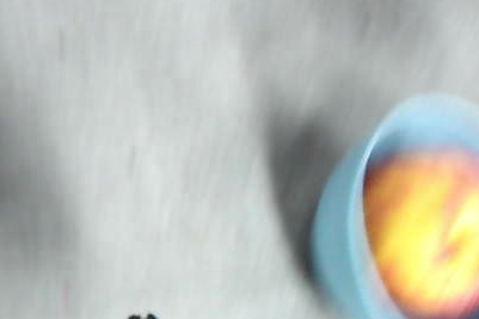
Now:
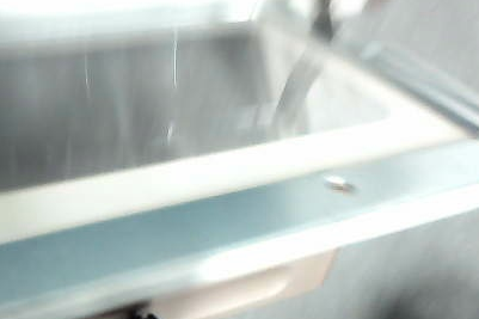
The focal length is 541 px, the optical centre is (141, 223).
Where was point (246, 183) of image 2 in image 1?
out of view
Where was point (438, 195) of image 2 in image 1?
out of view
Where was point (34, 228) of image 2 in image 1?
out of view
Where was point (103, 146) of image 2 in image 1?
out of view
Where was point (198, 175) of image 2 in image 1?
out of view
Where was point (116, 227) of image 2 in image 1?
out of view
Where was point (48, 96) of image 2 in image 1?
out of view
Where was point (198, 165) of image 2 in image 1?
out of view
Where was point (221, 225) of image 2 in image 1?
out of view
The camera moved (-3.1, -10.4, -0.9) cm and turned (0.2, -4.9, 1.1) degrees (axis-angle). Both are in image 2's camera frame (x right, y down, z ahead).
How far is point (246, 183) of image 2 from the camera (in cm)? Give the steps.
In image 1: out of view, so can't triangulate
Estimated depth ≈ 16.0 cm
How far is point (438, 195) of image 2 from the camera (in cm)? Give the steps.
In image 1: out of view, so can't triangulate
Estimated depth ≈ 15.3 cm
